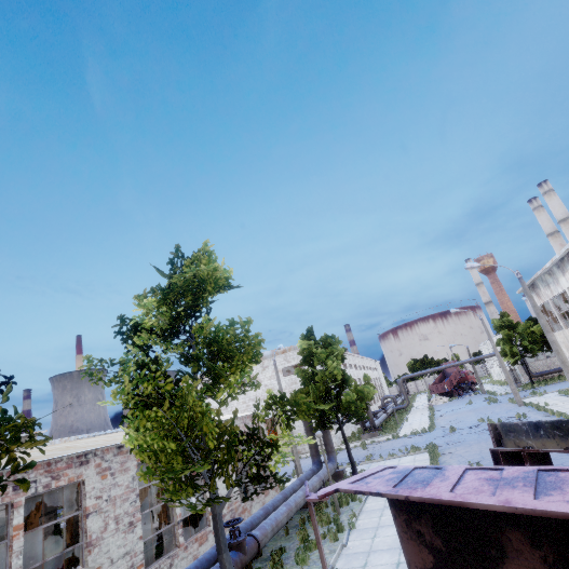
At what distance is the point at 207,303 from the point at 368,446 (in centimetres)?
2874

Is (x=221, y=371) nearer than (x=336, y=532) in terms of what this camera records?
Yes

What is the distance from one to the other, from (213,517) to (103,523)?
4633 mm

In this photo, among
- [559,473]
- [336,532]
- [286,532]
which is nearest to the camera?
[559,473]

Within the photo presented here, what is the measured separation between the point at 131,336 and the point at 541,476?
27.9 feet

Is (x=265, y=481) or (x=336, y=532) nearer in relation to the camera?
(x=265, y=481)

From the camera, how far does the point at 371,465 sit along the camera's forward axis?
23503mm

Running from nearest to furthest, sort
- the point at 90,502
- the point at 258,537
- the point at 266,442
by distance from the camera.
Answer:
the point at 266,442
the point at 90,502
the point at 258,537

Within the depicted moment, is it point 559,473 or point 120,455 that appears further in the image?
point 120,455

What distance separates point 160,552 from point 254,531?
439 centimetres

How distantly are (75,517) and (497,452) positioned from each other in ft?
66.7

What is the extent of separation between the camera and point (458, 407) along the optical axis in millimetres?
44124

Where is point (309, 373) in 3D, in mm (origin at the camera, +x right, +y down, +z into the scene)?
(1595, 5845, 22698)

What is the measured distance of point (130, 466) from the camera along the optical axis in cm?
1175

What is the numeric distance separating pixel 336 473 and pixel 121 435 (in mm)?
13077

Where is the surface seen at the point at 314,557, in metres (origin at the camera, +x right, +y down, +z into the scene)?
(1.00, 9.23, 11.79)

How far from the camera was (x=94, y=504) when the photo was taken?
33.5 feet

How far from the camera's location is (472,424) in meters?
29.3

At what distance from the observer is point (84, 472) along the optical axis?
10272mm

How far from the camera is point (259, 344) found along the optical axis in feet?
28.3

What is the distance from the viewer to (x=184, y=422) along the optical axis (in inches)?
305

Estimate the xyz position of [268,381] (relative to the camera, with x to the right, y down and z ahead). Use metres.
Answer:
(-2.00, 11.81, 41.79)

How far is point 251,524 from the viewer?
42.8 feet
